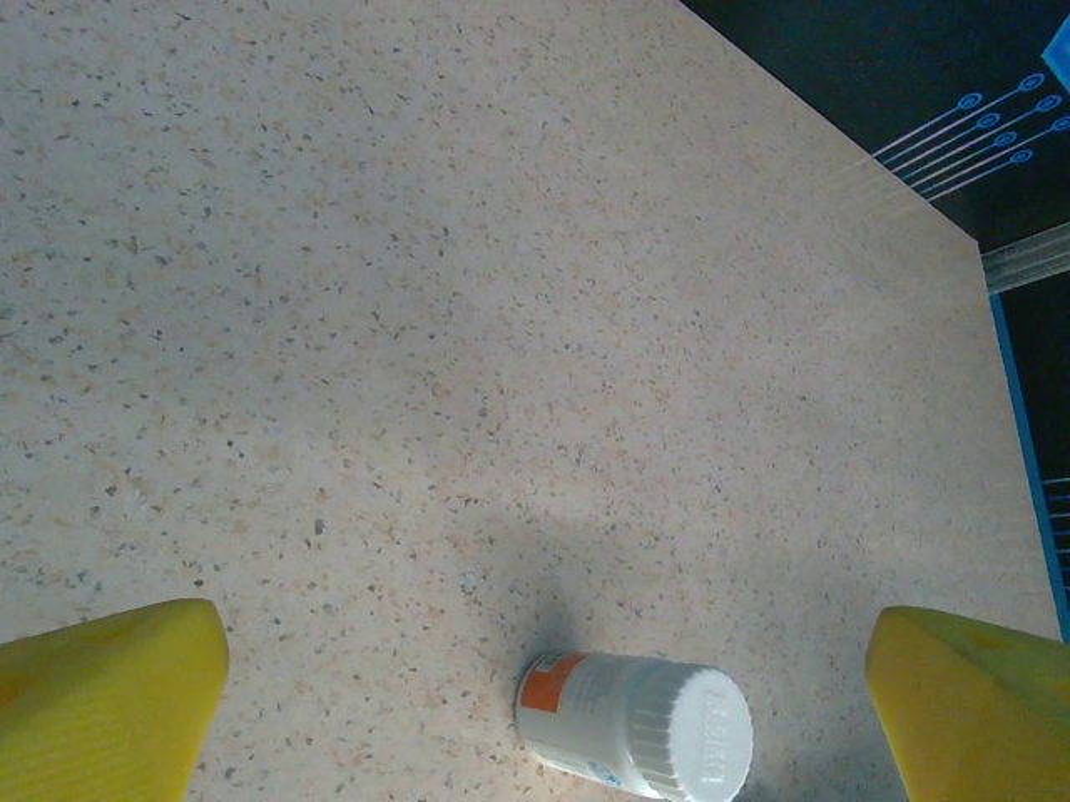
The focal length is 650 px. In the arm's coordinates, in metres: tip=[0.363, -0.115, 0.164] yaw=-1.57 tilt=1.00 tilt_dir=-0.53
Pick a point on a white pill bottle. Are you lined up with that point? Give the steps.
White pill bottle: at (652, 727)
Going straight down, the gripper lands at: (252, 631)
Error right in the image: about 0.103 m
Error up in the image: about -0.027 m
Image right, in the arm's axes = (cos(yaw), sin(yaw)) = (cos(-1.57), sin(-1.57)) = (0.001, -1.000)
Image up, in the arm's axes = (-sin(yaw), cos(yaw)) = (1.000, 0.001)
Move = error right * image right + error up * image up = 0.103 * (0.001, -1.000) + (-0.027) * (1.000, 0.001) = (-0.027, -0.103) m
Goal = tip + move = (0.363, -0.115) + (-0.027, -0.103) = (0.336, -0.218) m
Distance to move = sqrt((-0.027)^2 + (-0.103)^2) = 0.106 m
Lined up (within 0.02 m)? 0.106 >= 0.02, so no
